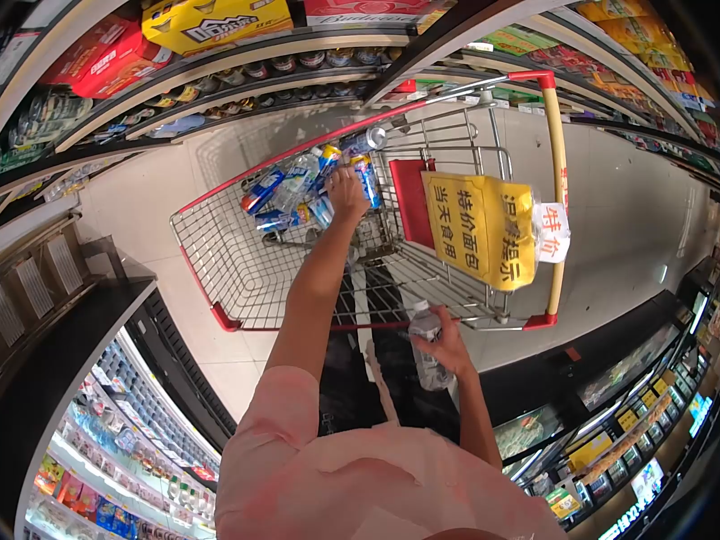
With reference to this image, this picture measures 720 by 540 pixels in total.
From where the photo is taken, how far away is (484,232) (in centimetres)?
46.6

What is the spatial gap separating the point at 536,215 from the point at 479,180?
119mm

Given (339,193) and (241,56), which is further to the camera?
(339,193)

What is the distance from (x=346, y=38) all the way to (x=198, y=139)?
1003mm

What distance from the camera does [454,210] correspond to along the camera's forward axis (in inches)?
20.19

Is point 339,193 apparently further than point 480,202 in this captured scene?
Yes

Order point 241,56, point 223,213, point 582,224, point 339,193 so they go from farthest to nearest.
point 582,224, point 223,213, point 339,193, point 241,56

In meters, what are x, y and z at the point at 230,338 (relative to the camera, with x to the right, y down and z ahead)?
(-0.805, 0.431, 1.565)

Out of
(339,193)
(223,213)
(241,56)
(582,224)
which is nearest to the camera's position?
(241,56)

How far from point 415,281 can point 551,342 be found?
80.05 inches

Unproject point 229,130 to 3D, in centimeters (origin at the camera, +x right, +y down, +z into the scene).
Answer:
(-58.9, -64.3, 105.1)

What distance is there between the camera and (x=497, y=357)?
6.500 ft

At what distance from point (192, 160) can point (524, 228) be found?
4.528ft

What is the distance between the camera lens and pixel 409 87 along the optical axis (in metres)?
0.798

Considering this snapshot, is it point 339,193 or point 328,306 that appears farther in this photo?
point 339,193

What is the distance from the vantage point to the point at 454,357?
494 millimetres

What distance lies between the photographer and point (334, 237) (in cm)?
50.7

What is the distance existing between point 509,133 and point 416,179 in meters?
1.059

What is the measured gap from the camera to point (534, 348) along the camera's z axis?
1.986 m

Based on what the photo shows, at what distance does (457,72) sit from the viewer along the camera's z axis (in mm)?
718

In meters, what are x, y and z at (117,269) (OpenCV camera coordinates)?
(-1.537, -0.002, 1.254)

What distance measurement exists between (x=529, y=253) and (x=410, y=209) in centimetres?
35.1

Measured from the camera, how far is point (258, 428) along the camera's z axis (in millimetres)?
231
